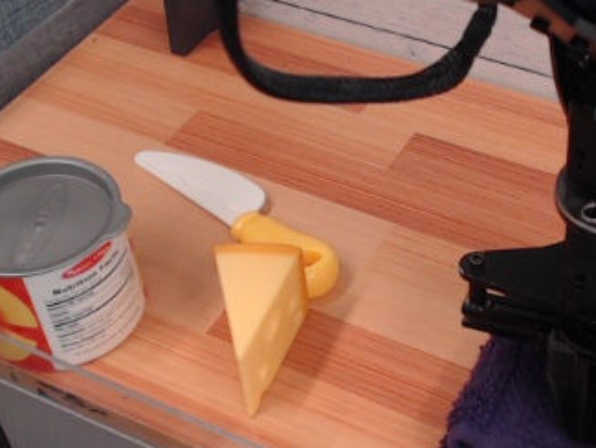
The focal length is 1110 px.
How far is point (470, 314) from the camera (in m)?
0.38
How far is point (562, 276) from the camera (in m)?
0.37
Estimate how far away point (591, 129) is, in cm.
30.8
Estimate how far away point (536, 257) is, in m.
0.37
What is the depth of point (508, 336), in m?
0.38
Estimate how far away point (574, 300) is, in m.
0.35
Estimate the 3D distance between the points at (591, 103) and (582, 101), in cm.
0.3
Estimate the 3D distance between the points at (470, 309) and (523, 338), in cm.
2.1
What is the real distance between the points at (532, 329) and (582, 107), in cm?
9.7
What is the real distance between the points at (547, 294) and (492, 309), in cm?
2.7
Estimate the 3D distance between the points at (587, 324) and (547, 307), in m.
0.01
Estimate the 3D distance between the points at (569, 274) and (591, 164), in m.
0.04
